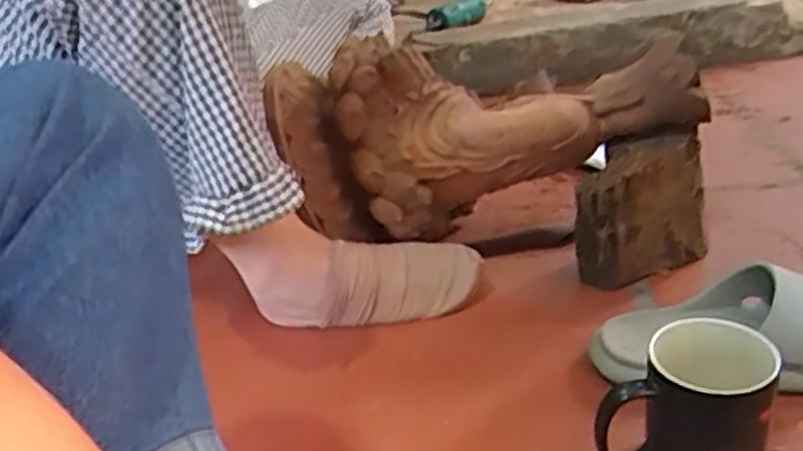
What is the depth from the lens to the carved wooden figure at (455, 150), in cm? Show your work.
Edge pixels: (267, 117), (708, 117)
Actual size across the view: about 42.4 cm
Size in pixels = 708 - 267 = 441 px
Focal length: about 780 px
Distance from the camera = focal length * actual size / size in pixels = 780 * 42.4 / 441 = 75.0 cm
